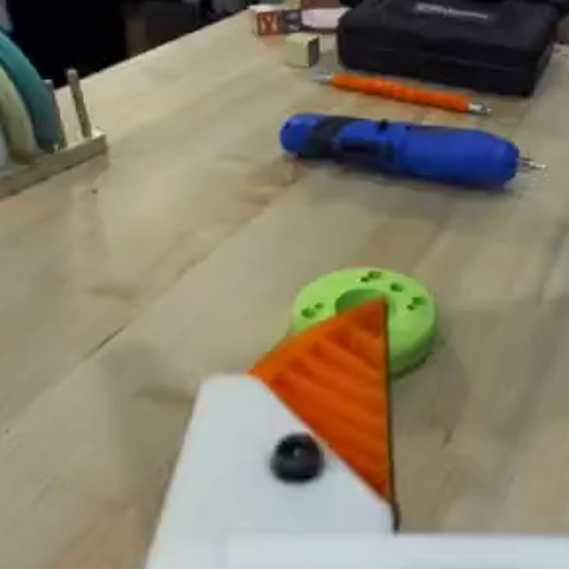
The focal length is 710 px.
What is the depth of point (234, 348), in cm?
42.4
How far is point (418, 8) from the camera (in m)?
0.837
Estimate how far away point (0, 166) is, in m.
0.545
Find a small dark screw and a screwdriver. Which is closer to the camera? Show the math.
Small dark screw: at (298, 463), depth: about 12.9 cm
Screwdriver: at (461, 156), depth: about 57.6 cm
Comparison: 12.9 < 57.6
Closer to the camera: small dark screw
